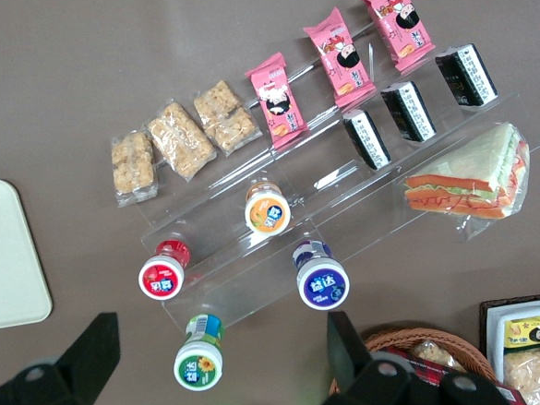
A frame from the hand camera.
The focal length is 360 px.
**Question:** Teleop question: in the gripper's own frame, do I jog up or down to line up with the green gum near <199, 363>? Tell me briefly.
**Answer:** The gripper should go down.

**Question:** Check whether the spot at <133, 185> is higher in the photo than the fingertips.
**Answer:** Yes.

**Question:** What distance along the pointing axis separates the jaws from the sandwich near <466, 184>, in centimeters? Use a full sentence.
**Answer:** The forward offset of the sandwich near <466, 184> from the gripper's fingertips along the approach axis is 21.1 centimeters.

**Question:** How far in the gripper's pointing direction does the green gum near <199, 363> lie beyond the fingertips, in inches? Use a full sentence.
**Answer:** Counting only the direction the gripper points, the green gum near <199, 363> is ahead of the jaw tips by 8.9 inches.

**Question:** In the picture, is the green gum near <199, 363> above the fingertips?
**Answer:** No.

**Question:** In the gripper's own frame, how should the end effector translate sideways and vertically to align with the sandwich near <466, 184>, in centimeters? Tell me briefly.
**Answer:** You'd move 23.0 centimeters right and 3.6 centimeters up.

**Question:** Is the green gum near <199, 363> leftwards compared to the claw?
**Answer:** Yes.

